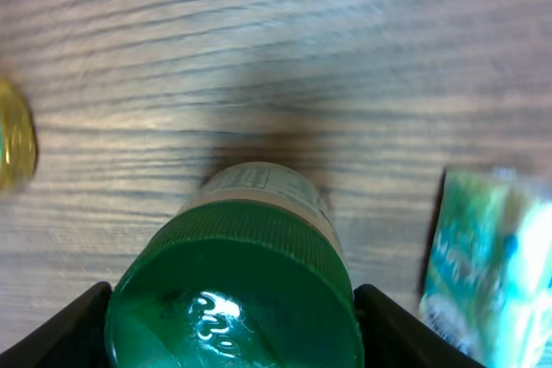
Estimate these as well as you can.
If you push the teal packet located at (503,301) toward the centre of the photo, on which side of it are you, right or left?
right
To get the green-lidded jar located at (231,299) sliding toward the teal packet located at (503,301), which side of it do I hit, left or right, camera view?
left
